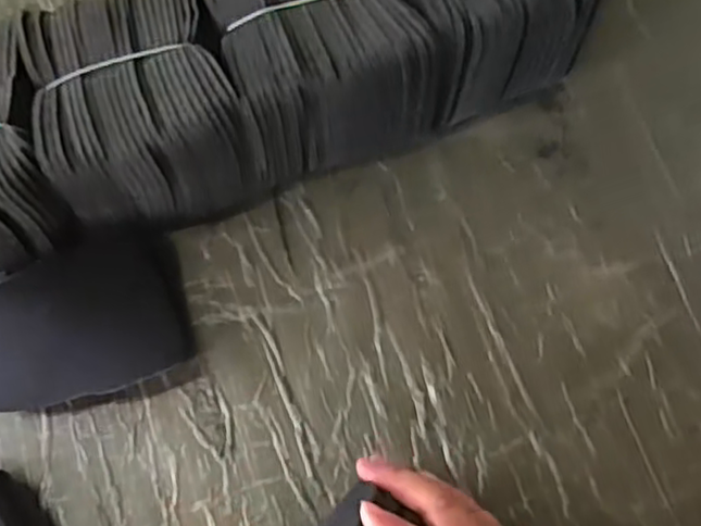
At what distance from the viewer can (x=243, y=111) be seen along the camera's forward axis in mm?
439

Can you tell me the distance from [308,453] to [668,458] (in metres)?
0.233

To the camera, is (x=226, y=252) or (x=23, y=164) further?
(x=226, y=252)

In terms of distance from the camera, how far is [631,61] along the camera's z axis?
55.9cm

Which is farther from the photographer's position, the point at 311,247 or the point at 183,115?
the point at 311,247

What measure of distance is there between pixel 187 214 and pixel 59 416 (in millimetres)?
157

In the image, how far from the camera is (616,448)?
468mm

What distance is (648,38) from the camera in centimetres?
56.5

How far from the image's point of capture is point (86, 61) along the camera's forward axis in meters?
0.455

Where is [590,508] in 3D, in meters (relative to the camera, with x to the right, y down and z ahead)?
(0.152, 0.157, 0.454)

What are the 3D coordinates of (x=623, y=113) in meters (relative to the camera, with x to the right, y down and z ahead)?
(0.192, -0.102, 0.543)

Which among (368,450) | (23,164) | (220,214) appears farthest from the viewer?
(220,214)

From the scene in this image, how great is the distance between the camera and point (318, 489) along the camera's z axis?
0.456 meters

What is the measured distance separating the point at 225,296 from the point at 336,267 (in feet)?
0.255

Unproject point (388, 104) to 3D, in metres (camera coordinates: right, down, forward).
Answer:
(0.023, -0.096, 0.478)

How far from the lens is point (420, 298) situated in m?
0.500

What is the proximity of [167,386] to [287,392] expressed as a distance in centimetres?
7.9

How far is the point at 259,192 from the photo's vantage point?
1.667ft

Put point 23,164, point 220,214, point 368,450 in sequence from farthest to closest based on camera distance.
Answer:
point 220,214 → point 368,450 → point 23,164

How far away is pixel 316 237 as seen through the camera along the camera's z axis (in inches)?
20.14

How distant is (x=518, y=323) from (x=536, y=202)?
87 mm

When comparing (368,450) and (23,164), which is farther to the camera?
(368,450)

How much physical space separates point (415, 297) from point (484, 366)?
0.065 meters
